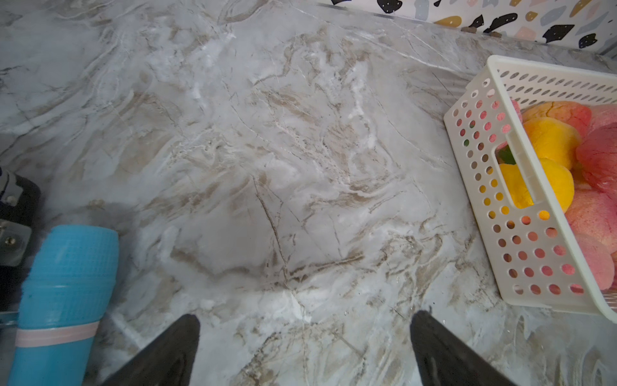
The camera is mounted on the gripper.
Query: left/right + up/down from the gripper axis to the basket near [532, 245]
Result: Right by 0.211 meters, down by 0.037 meters.
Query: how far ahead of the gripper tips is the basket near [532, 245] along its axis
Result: Around 0.099 meters.
